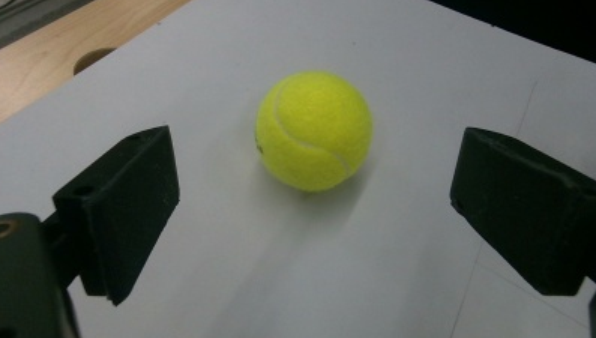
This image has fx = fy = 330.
Looking at this photo, what's the depth of the spot at x=448, y=290?
17.8cm.
At what distance from the camera does the spot at x=158, y=200 appear?
8.6cm.
How far from the camera would you say the spot at x=189, y=14 is?
29.4cm.
Which is farther from the spot the photo was taken from, the spot at x=17, y=53 or the spot at x=424, y=274?
The spot at x=17, y=53.
Estimate depth: the spot at x=340, y=221.
19.5cm.
What's the depth of the spot at x=164, y=39 in this frame?
27.1cm.
I want to know how far the spot at x=189, y=14 is from the spot at x=340, y=221.
23.3cm.
Distance, the spot at x=424, y=274 to the spot at x=448, y=290?
1.5cm.
